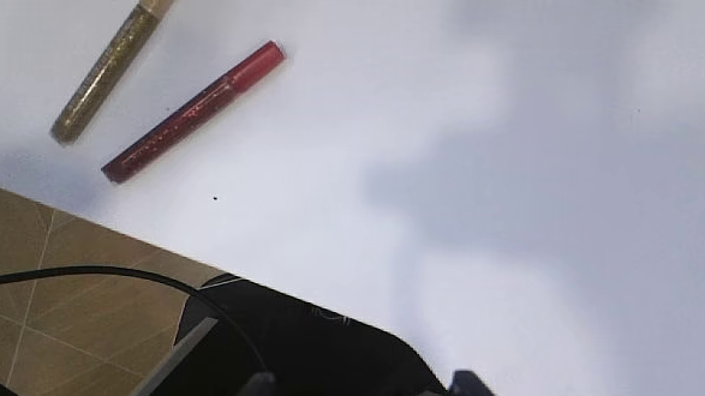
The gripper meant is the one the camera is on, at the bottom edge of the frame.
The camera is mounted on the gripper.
1. Which direction and how far sideways to align the fingertips with the red pen located at (245,75), in metres?
left: 0.059m
2. how far from the gold glue pen located at (141,23) are the gripper tips right now
Measure in metres.
0.314m
3. Compute the depth of the red pen located at (245,75) in camera coordinates. Measure in metres.
0.337m
